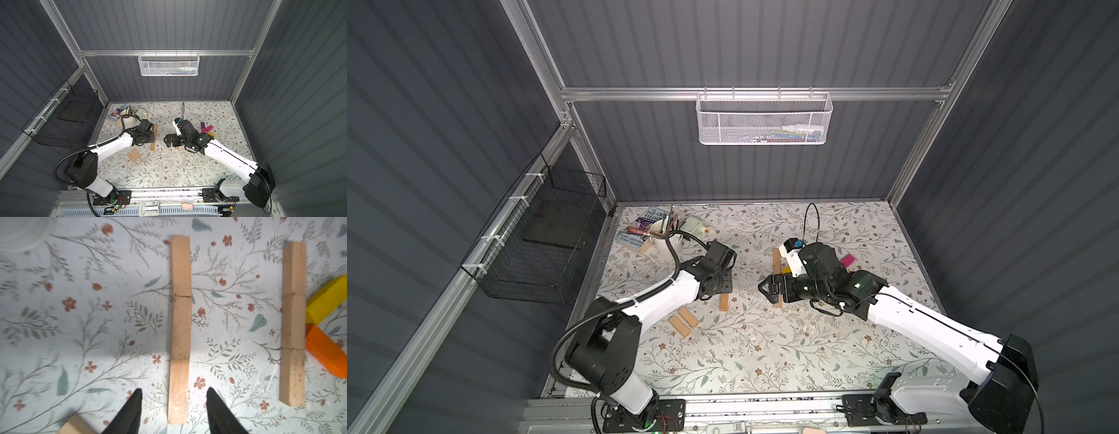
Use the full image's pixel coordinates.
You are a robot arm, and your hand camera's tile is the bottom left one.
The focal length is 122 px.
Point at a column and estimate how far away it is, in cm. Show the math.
Position in the image: (180, 330)
Edge pixels: (171, 329), (191, 330)
Size in pixels = sqrt((191 - 171)^2 + (330 - 329)^2) = 20 px
Real size: about 2.5 cm
Depth = focal length * real size / size in pixels = 122 * 2.5 / 20 = 15.2 cm
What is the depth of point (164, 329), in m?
0.166
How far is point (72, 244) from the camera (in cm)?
15.6
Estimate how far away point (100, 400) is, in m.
0.152
